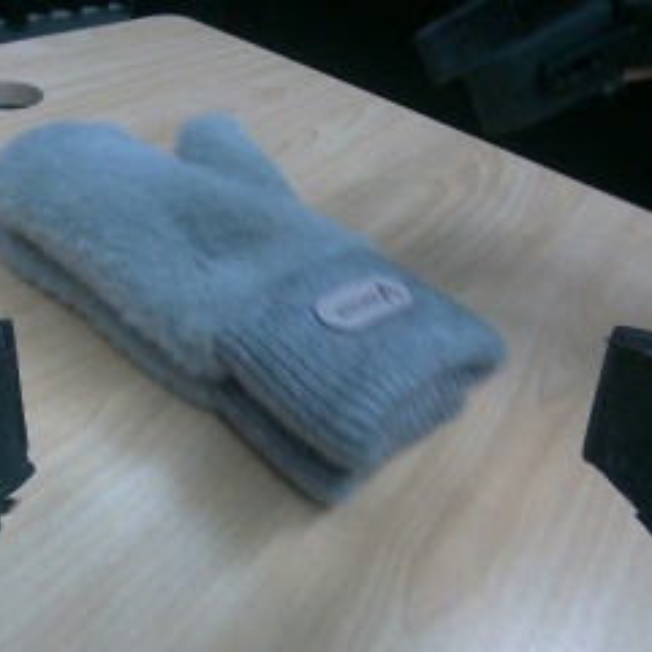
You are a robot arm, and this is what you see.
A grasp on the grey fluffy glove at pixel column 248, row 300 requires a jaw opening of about 9.0 cm.
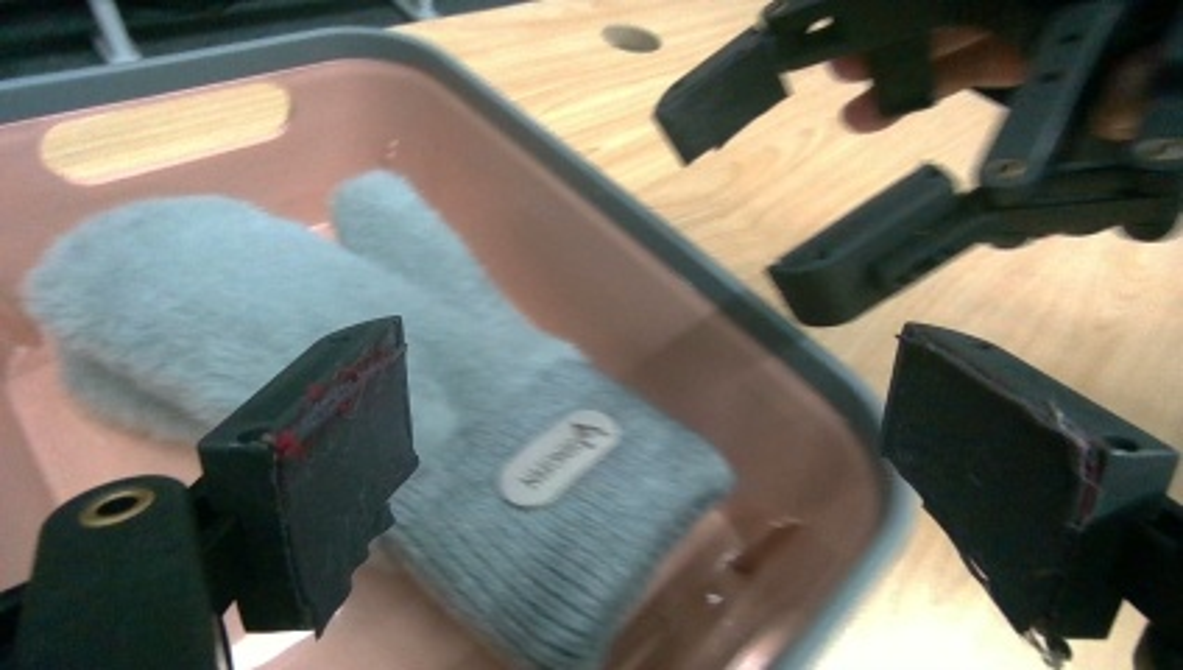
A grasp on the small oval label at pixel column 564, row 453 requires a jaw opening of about 1.5 cm.
